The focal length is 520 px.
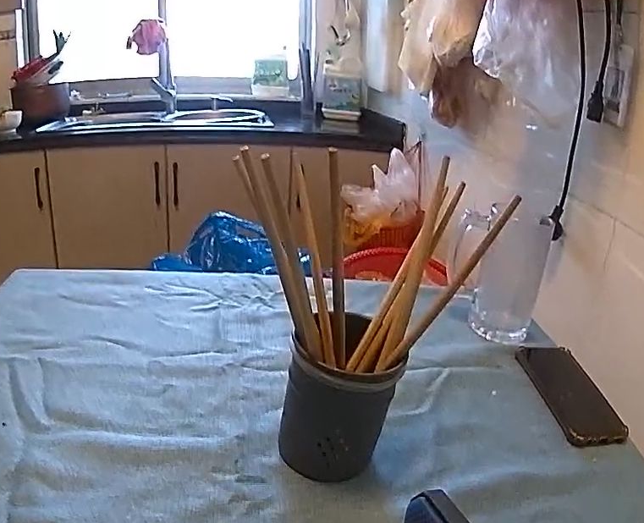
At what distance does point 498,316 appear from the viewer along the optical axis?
607 mm

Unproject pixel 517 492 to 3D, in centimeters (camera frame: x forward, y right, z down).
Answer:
(37.1, 16.8, 17.3)

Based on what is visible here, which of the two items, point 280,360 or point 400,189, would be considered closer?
point 280,360

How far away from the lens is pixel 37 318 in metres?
0.511

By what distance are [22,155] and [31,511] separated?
1397 millimetres

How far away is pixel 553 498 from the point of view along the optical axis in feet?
1.206

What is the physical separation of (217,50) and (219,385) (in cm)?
182.8

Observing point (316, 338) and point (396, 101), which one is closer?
point (316, 338)

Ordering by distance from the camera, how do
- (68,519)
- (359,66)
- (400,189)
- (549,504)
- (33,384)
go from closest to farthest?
(68,519) → (549,504) → (33,384) → (400,189) → (359,66)

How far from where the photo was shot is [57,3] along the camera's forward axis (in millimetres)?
1767

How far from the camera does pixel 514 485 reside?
1.240ft

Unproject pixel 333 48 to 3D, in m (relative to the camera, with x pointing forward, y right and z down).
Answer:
(1.844, 0.081, -0.794)

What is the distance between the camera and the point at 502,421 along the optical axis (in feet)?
1.509

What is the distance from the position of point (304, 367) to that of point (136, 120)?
162.3 centimetres

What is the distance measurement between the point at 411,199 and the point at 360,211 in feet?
0.473

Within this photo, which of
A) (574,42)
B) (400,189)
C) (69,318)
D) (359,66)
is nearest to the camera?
(69,318)

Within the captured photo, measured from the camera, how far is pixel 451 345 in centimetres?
57.7

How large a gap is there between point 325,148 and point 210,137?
1.123ft

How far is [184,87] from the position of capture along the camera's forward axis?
6.499 feet

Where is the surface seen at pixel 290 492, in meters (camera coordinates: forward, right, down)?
(0.342, -0.017, 0.161)

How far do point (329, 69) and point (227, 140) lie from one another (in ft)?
1.999

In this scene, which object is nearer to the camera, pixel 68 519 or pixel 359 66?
pixel 68 519

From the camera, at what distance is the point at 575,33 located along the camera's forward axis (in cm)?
69.3
